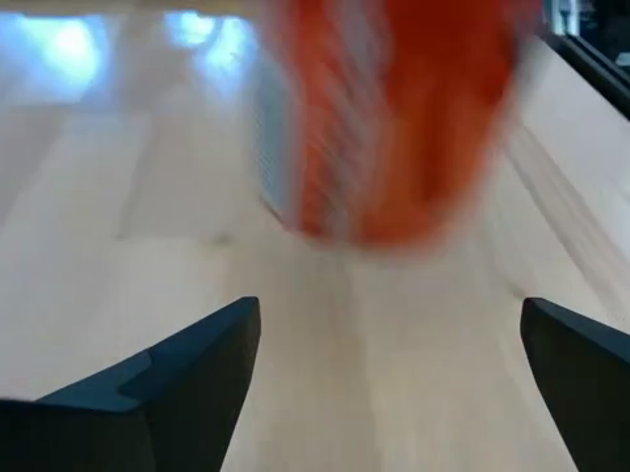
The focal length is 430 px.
Question: Is the gap between the camera and the spot at (175,88) smaller than 10 cm? True or false?
Answer: false

Question: Please tell me the depth of the spot at (460,433) as seen from the camera.
Answer: approximately 12.3 cm

Question: Of the spot at (595,143) and the spot at (159,249), which lies nearer to the camera?
Answer: the spot at (159,249)

Question: I'd like the distance from the camera to the spot at (314,375).
Answer: approximately 13.7 cm

Question: How far does the spot at (202,130) lie from the point of view of this shot?
Answer: approximately 23.5 cm

Question: What's the camera depth reading for the spot at (180,289)?
Answer: approximately 16.2 cm

Question: Measure the straight-line distance from the spot at (595,143) to the spot at (314,375).
Answer: approximately 20.2 cm

